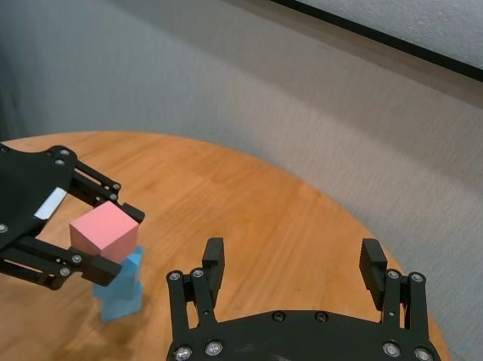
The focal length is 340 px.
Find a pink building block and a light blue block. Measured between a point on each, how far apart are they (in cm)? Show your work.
Pink building block: pixel (105, 231), depth ≈ 21.6 cm
Light blue block: pixel (115, 308), depth ≈ 26.8 cm
Offset in the image plane ≈ 7.6 cm
Depth offset = 26.8 - 21.6 = 5.2 cm
Straight-line distance = √(offset in the image plane² + depth offset²) = √(7.6² + 5.2²) = 9.2 cm
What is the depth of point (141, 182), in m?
0.43
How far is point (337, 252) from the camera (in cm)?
42.3
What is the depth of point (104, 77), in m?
0.80
